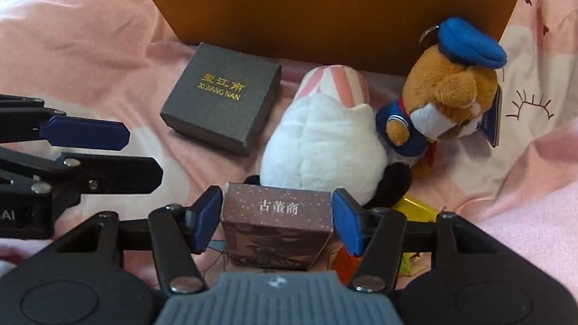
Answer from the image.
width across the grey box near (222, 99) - 8 centimeters.
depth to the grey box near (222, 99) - 23 centimeters.
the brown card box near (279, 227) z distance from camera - 13 centimeters.
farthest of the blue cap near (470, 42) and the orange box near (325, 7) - The orange box.
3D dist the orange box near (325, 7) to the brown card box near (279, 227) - 16 centimeters.
